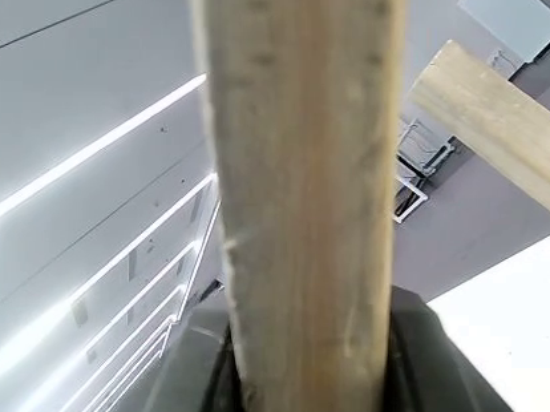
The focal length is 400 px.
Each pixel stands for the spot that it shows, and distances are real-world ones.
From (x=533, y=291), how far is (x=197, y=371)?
444 mm

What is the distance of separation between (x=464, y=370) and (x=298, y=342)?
0.026 m

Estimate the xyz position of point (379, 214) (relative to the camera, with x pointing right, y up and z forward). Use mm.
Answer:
(14, -1, 55)

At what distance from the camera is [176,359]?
62 millimetres

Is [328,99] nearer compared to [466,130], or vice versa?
[328,99]

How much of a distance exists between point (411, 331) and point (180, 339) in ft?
0.126

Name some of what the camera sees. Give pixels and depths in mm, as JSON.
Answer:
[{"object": "upright wooden bar", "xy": [306, 188], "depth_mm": 55}]

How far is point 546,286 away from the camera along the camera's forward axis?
1.260 ft

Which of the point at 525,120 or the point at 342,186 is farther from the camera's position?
the point at 525,120

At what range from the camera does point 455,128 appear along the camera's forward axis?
236mm

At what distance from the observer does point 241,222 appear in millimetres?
57

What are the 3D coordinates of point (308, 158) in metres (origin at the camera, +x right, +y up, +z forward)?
(0.005, 0.006, 0.055)

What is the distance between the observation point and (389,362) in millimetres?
60

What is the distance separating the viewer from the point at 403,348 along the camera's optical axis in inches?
2.36

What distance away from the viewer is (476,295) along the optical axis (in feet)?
1.609

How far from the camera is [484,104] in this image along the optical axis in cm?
22.8
